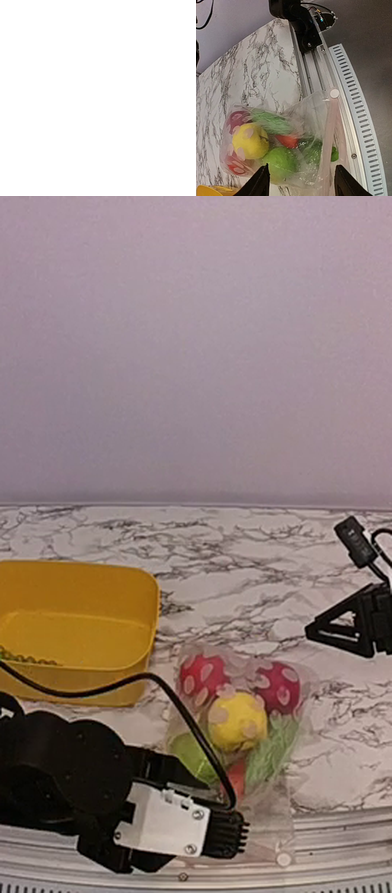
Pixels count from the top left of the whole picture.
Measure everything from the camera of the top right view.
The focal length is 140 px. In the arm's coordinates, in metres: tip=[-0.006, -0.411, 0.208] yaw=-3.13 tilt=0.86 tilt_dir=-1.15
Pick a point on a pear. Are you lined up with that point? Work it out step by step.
Pear: at (283, 161)
Going straight down, the gripper lands at: (342, 154)
Offset right in the image ≈ -0.111 m
Offset up in the image ≈ -0.010 m
Image right, in the arm's axes = (cos(yaw), sin(yaw)) = (cos(-3.13), sin(-3.13)) = (-1.000, -0.012)
Image up, in the arm's axes = (-sin(yaw), cos(yaw)) = (0.012, -1.000)
Move = offset right × image right + offset up × image up = -0.111 × (-1.000, -0.012) + (-0.010) × (0.012, -1.000) = (0.111, 0.011) m
Target = tip + move = (-0.006, -0.411) + (0.111, 0.011) = (0.105, -0.400) m
Length of the move = √(0.111² + 0.011²) = 0.112 m
Lined up (within 0.02 m)? 0.112 ≥ 0.02, so no
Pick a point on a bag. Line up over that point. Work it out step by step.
Bag: at (308, 108)
Going straight down, the gripper lands at: (342, 154)
Offset right in the image ≈ -0.075 m
Offset up in the image ≈ 0.112 m
Image right, in the arm's axes = (cos(yaw), sin(yaw)) = (cos(-3.13), sin(-3.13)) = (-1.000, -0.012)
Image up, in the arm's axes = (-sin(yaw), cos(yaw)) = (0.012, -1.000)
Move = offset right × image right + offset up × image up = -0.075 × (-1.000, -0.012) + 0.112 × (0.012, -1.000) = (0.076, -0.111) m
Target = tip + move = (-0.006, -0.411) + (0.076, -0.111) = (0.070, -0.522) m
Length of the move = √(0.076² + (-0.111)²) = 0.135 m
Lined up before moving (within 0.02 m)? 0.135 ≥ 0.02, so no
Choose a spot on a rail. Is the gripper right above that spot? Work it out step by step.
Rail: at (308, 69)
Going straight down, the gripper lands at: (342, 154)
Offset right in the image ≈ -0.071 m
Offset up in the image ≈ 0.219 m
Image right, in the arm's axes = (cos(yaw), sin(yaw)) = (cos(-3.13), sin(-3.13)) = (-1.000, -0.012)
Image up, in the arm's axes = (-sin(yaw), cos(yaw)) = (0.012, -1.000)
Move = offset right × image right + offset up × image up = -0.071 × (-1.000, -0.012) + 0.219 × (0.012, -1.000) = (0.074, -0.218) m
Target = tip + move = (-0.006, -0.411) + (0.074, -0.218) = (0.068, -0.629) m
Length of the move = √(0.074² + (-0.218)²) = 0.230 m
Lined up (within 0.02 m)? 0.230 ≥ 0.02, so no
